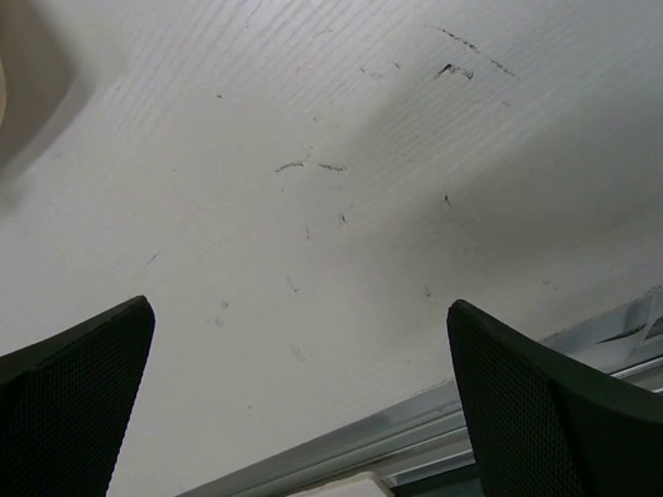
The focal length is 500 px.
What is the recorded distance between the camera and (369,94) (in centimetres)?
20.8

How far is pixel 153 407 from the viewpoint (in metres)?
0.37

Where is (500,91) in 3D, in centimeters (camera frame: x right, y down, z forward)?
(6.4, -6.0, 19.1)

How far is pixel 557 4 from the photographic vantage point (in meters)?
0.17

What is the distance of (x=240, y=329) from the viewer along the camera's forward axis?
0.30 m

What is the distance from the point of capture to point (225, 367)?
1.048 ft

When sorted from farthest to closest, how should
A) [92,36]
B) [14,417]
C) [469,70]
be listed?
1. [92,36]
2. [469,70]
3. [14,417]

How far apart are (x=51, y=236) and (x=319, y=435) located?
0.708ft

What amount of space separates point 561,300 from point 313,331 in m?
0.13

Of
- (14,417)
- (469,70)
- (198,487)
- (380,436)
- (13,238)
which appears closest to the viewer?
(14,417)

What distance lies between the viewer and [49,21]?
244 mm

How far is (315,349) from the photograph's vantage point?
28.6 cm

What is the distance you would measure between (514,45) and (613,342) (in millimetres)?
143

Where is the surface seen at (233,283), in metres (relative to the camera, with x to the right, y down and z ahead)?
(-0.055, 0.020, 0.283)

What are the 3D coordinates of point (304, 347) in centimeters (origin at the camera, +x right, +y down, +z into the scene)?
(-1.6, 5.7, 28.8)

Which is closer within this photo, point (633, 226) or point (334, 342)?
point (633, 226)

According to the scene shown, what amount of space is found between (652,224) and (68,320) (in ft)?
1.18

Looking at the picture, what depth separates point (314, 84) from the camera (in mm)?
214

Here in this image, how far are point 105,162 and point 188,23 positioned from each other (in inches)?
3.83

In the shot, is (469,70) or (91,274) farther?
(91,274)

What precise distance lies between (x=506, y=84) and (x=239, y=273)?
0.544 ft

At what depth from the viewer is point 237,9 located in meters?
0.21

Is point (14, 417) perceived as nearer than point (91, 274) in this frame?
Yes
